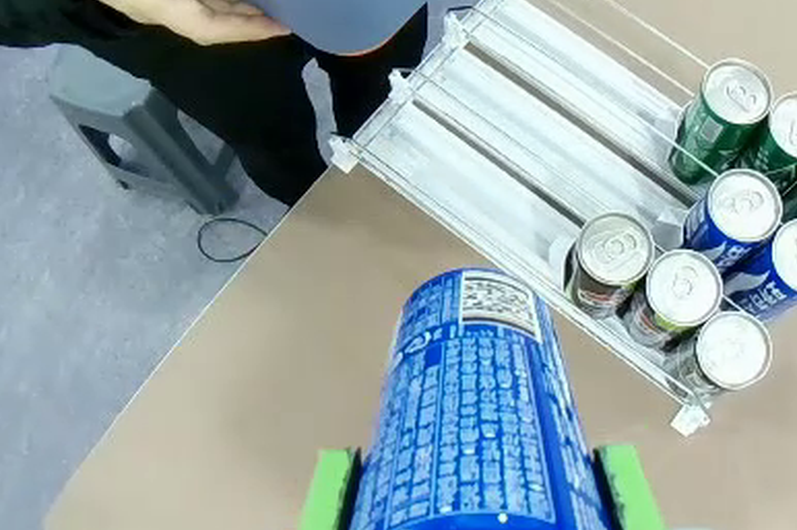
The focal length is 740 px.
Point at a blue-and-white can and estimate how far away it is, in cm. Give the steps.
Position in the image: (734, 217)
Edges: (706, 192), (759, 244)
Size in the image = √((759 - 706)² + (244 - 192)²) = 74 px
True size ≈ 5.0 cm
Distance from the camera = focal length × true size / size in the image = 740 × 5.0 / 74 = 50.0 cm
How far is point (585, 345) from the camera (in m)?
0.596
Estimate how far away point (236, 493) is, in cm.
56.9
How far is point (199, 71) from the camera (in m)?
0.688
